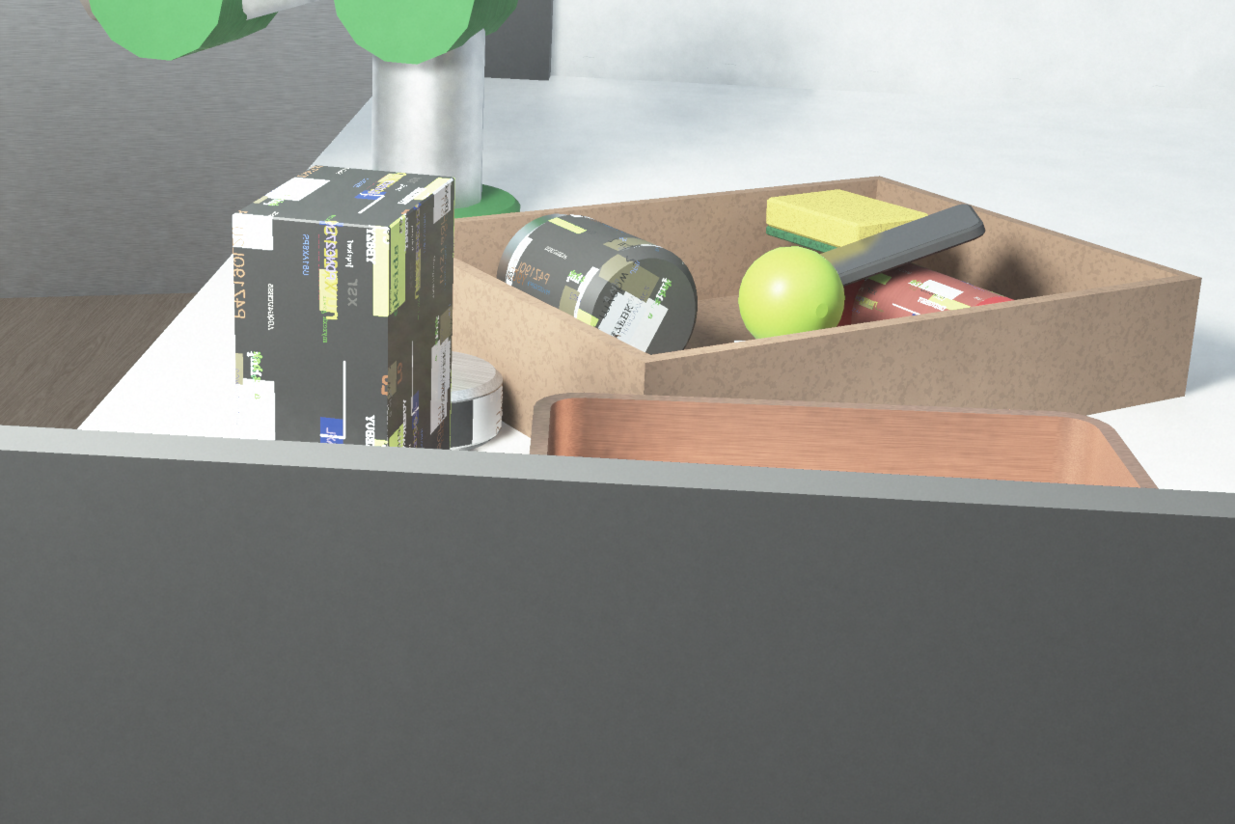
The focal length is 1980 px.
Which of point (x=1112, y=608) and the sponge at (x=832, y=218) is at the front, depth-wise? Answer in a sentence. When point (x=1112, y=608) and the sponge at (x=832, y=218) are compared by distance to the camera, the closer is point (x=1112, y=608).
Please estimate how far the sponge at (x=832, y=218) lies from the jar at (x=605, y=280). Answer in a sentence. The 3D distance between the sponge at (x=832, y=218) and the jar at (x=605, y=280) comes to 0.210 metres.
Okay, the jar at (x=605, y=280) versus point (x=710, y=682): which one's closer to the camera? Answer in a sentence. In the comparison between the jar at (x=605, y=280) and point (x=710, y=682), the closer to the camera is point (x=710, y=682).
How far off is point (x=680, y=342) from whoever took this picture? Answer in a sentence. The camera's distance to point (x=680, y=342) comes out to 1.170 metres.
Guess how far point (x=1202, y=300) is from the lens. Answer in a sentence. From where the picture was taken, point (x=1202, y=300) is about 1.422 metres away.
Distance of point (x=632, y=132) from the lens? Answer in a sentence. The distance from the camera to point (x=632, y=132) is 1.920 metres.
